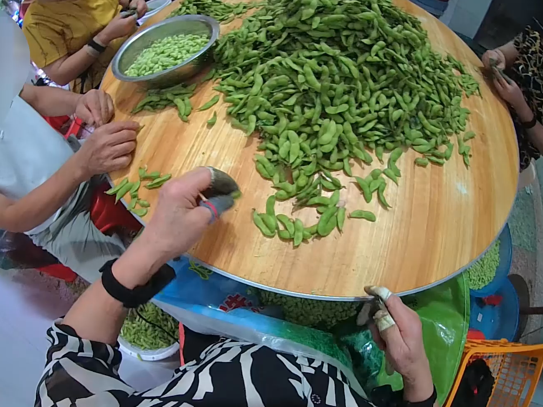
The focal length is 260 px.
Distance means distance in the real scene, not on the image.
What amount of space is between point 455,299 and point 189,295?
559mm

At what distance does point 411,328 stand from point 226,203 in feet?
0.908

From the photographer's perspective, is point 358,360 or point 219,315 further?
point 358,360

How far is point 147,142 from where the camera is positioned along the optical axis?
0.433m

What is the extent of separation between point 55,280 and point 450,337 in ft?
5.871

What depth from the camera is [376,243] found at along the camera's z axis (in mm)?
367

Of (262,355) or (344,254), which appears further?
(344,254)

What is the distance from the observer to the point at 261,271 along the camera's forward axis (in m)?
0.357

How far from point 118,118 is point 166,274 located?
1.240ft

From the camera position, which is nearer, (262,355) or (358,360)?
(262,355)

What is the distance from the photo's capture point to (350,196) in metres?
0.391

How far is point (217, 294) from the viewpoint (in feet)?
1.546

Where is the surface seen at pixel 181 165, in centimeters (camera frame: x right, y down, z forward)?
(-15.3, -6.7, 41.7)

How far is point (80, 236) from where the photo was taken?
583 millimetres

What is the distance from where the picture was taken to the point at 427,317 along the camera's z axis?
1.397 ft

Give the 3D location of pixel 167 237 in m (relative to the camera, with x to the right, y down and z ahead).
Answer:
(-0.108, 0.035, 0.250)

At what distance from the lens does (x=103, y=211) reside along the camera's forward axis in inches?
29.25

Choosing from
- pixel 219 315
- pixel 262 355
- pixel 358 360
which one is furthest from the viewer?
pixel 358 360

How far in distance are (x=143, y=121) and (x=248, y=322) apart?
427 mm

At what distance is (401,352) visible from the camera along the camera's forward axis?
0.246 metres

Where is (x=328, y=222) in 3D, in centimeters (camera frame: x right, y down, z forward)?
(8.3, 2.7, 36.8)

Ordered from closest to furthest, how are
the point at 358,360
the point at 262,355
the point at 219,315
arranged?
1. the point at 262,355
2. the point at 219,315
3. the point at 358,360

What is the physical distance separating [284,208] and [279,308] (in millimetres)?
241
